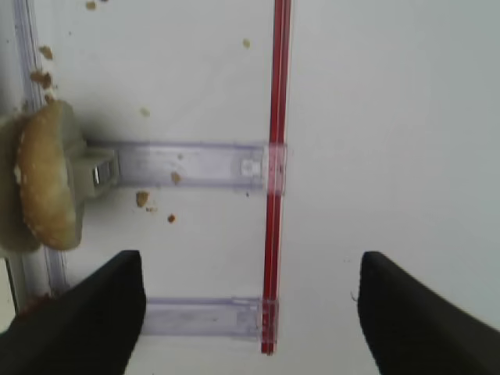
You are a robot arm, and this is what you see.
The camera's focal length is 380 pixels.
Q1. how far forward must the claw go to be level with the red strip
A1. 15.2 centimetres

Q2. To grab the red strip, do I steer left or right?
A2. right

